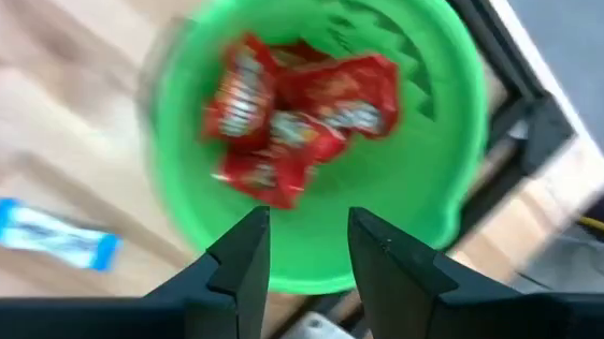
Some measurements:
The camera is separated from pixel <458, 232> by 0.359 meters.
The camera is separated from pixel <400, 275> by 0.074 meters.
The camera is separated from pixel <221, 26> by 0.143 meters.
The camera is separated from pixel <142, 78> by 0.258 meters.
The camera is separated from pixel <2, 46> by 0.230 meters.
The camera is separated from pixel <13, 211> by 0.257 meters.
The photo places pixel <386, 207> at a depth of 0.226 meters.
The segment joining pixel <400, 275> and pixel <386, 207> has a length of 0.156 meters.
